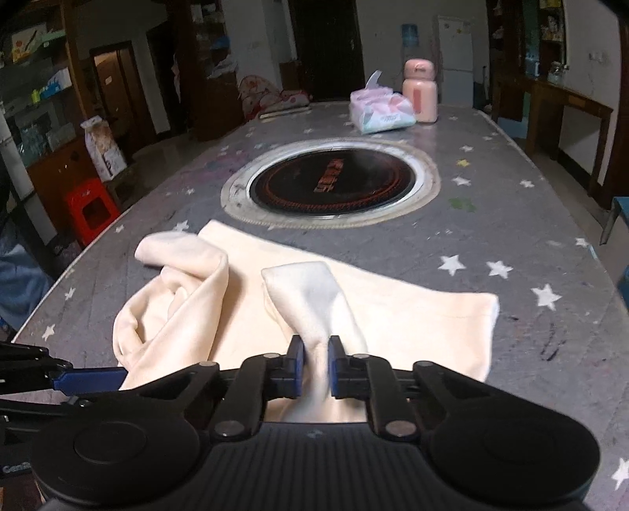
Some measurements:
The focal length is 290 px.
What's the distance from my viewpoint to the point at column 142, row 143? Answer in meters.
about 3.78 metres

How far into the scene is the point at column 353, row 23, counting from the camera? Answer in meters.
about 3.25 metres

What's the range from the camera to the point at column 443, row 46? Answer in meters.
about 2.83 metres

whether the point at column 398, row 184 is farther from the viewer than the point at column 531, row 289
True or false?
true

Depth of the point at column 371, row 52 from the viewer? Answer in meters.
about 3.52 metres

Distance of the point at column 450, row 321 from the lens? Answer in meters.
about 0.18 metres

